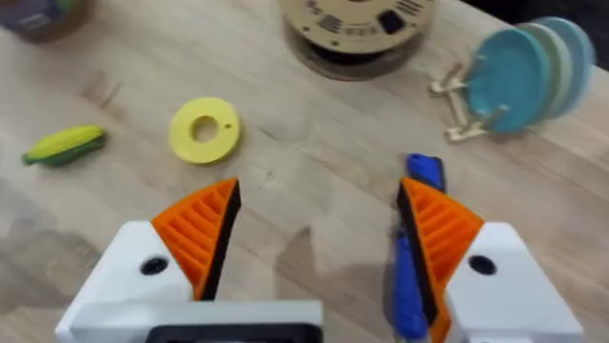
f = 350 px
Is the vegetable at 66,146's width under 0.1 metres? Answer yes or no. Yes.
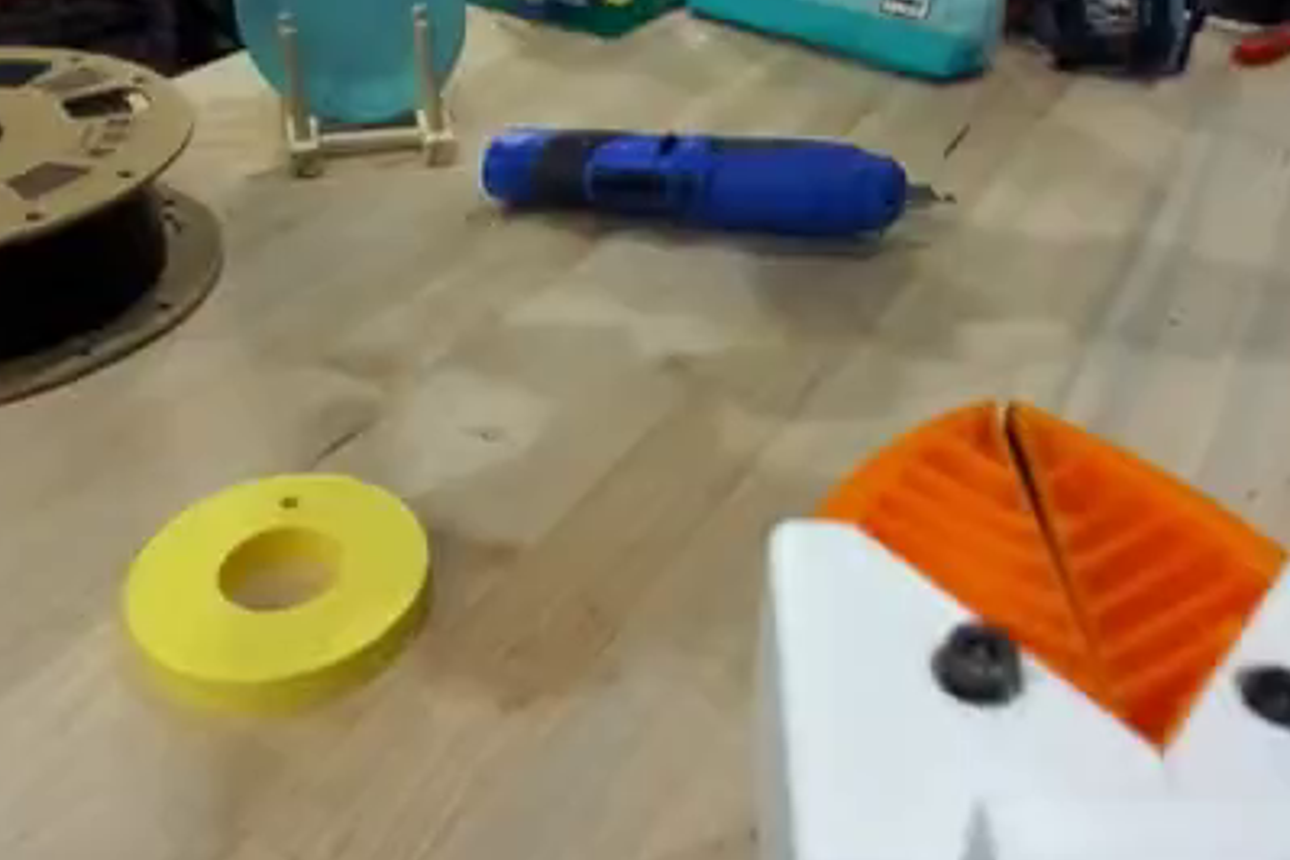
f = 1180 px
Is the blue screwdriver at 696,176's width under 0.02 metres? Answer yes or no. No.
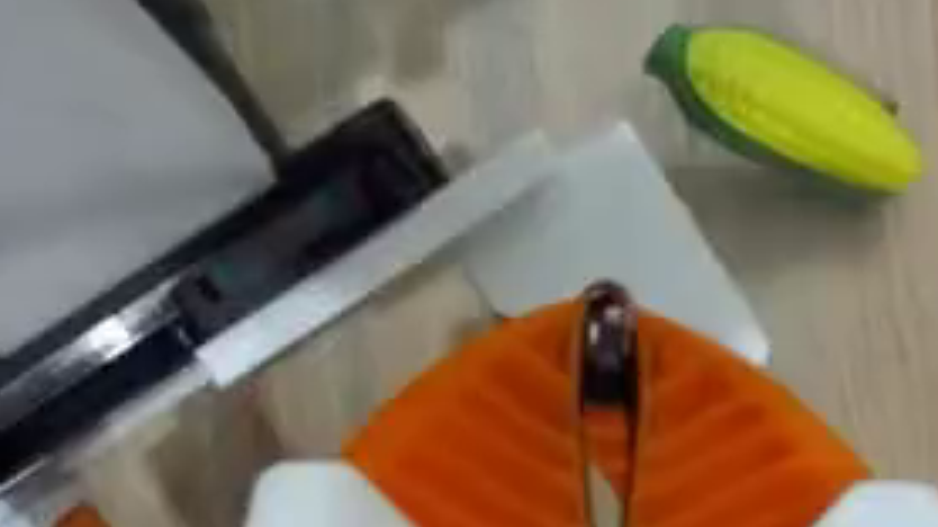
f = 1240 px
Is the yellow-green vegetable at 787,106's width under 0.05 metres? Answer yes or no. Yes.
